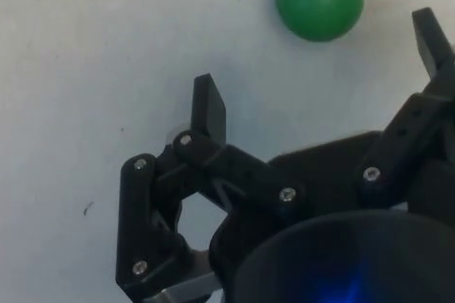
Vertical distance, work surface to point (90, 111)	0.0 centimetres
